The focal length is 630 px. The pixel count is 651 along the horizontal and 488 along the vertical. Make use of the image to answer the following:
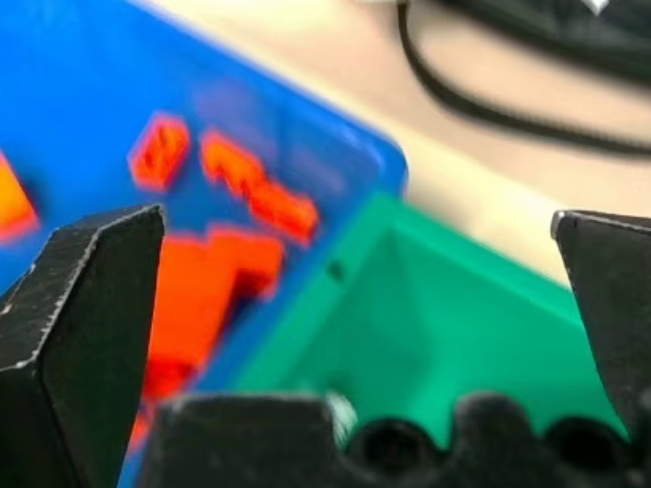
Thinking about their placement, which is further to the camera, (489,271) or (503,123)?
(503,123)

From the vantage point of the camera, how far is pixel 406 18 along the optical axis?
0.319 m

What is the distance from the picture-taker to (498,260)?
0.178 metres

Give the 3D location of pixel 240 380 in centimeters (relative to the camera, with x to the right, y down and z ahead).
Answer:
(-2.1, 3.4, 15.7)

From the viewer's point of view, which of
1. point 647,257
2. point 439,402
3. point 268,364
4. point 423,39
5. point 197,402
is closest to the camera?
point 197,402

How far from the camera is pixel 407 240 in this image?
0.604 feet

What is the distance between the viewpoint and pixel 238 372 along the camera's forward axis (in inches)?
6.50

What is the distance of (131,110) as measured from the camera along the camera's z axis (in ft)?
0.958

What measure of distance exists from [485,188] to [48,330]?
25.0 cm

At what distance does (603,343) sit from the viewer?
89mm

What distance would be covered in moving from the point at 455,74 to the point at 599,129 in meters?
0.077

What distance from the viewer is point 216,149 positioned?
26.4 cm

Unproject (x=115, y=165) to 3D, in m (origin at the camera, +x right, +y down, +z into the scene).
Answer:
(-0.093, -0.035, 0.276)

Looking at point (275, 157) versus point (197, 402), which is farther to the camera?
point (275, 157)

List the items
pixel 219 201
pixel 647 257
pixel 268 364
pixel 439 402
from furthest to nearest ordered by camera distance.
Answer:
pixel 219 201
pixel 439 402
pixel 268 364
pixel 647 257

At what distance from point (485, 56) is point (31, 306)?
31.4cm

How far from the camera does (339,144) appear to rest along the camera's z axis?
0.218 meters

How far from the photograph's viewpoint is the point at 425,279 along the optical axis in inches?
7.50

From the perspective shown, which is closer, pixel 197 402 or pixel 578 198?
pixel 197 402

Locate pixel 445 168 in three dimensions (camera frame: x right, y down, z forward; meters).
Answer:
(0.056, -0.035, 0.292)

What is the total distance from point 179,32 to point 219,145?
50 millimetres

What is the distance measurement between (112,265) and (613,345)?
0.067 metres

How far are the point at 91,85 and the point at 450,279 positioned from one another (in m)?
0.210
